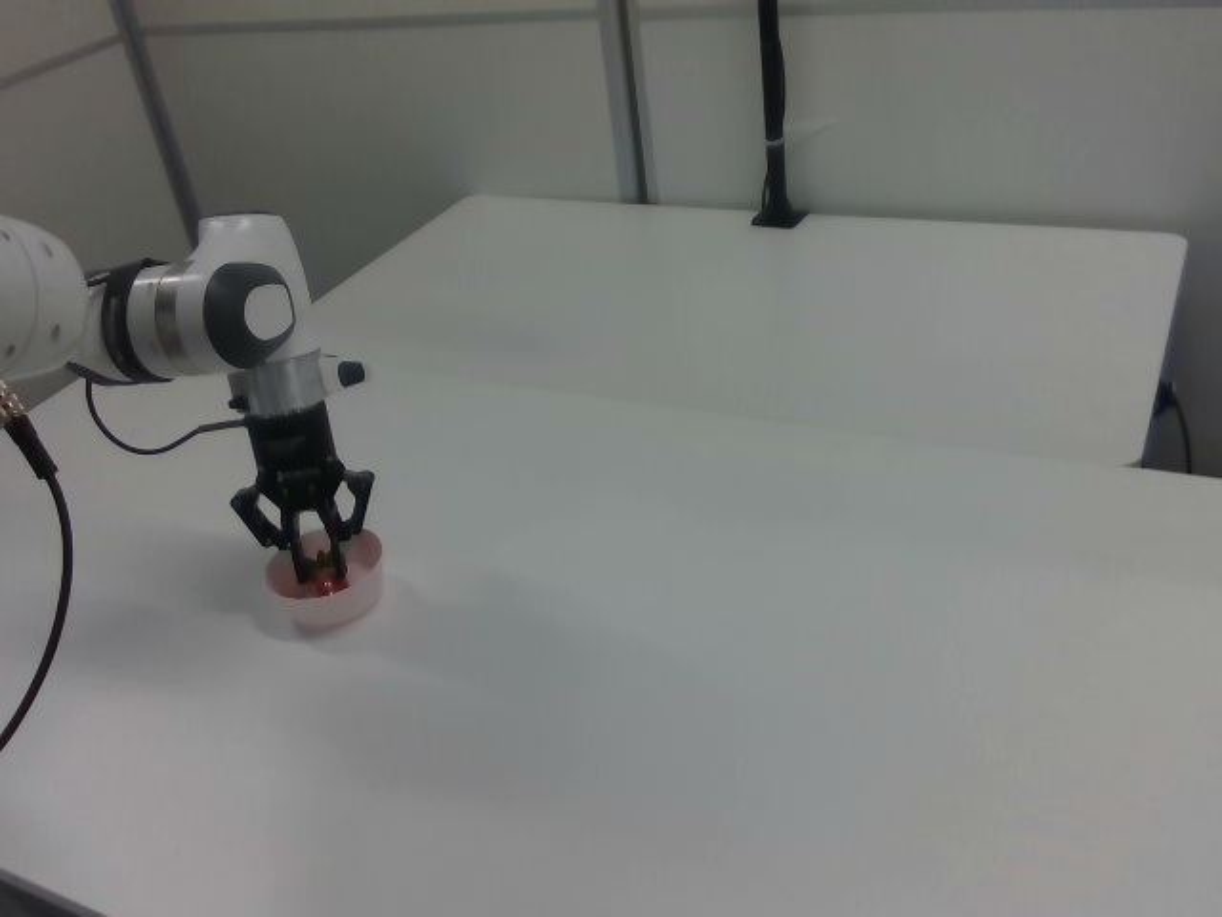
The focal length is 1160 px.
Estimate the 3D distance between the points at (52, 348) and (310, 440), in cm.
34.8
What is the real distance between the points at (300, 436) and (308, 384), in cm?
4.9
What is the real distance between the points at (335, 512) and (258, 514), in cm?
7.3
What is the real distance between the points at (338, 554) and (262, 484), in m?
0.101
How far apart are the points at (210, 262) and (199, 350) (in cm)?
7.6
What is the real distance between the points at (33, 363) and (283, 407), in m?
0.321
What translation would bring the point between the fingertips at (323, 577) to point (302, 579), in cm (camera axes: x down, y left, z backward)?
0.1, 1.8, 1.2
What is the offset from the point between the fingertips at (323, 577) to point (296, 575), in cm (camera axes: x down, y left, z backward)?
-0.3, 2.4, 1.0
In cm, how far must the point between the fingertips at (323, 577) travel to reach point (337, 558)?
3.1
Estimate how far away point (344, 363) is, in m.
1.114
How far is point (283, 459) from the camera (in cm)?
108.2
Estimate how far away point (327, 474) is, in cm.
111.7
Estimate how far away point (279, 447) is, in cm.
108.0
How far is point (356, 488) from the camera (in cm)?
112.1
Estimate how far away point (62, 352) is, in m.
0.767
